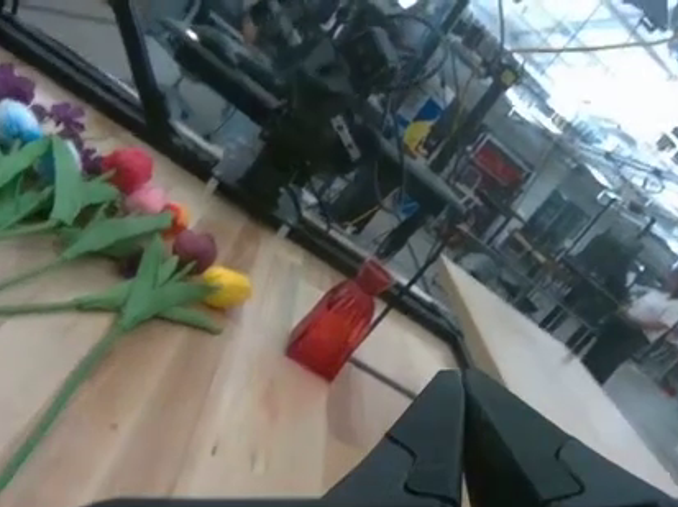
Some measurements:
Question: In a left-to-right mirrored copy of this picture, which half holds the green leaf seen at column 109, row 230: right or left?
Answer: Right

Question: If arms enter from the left and right edges of the photo and the nearer arm always does the grasp, should the left arm take the green leaf?
Answer: Yes

